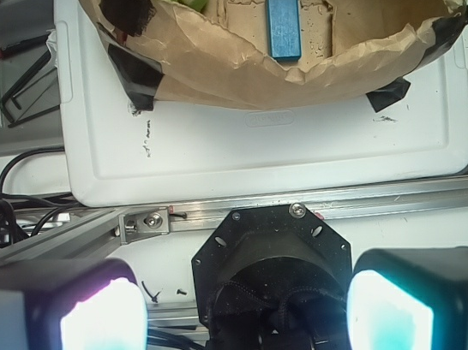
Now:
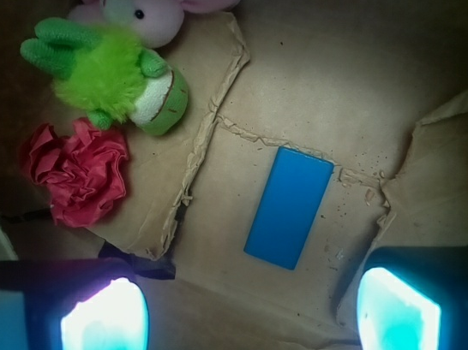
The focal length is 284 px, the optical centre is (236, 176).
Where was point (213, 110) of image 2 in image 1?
out of view
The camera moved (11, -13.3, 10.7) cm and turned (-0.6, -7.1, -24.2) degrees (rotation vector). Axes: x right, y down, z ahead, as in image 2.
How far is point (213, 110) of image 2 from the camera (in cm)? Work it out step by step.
Match in image 1: out of view, so can't triangulate
Depth by eye ≈ 16.9 cm
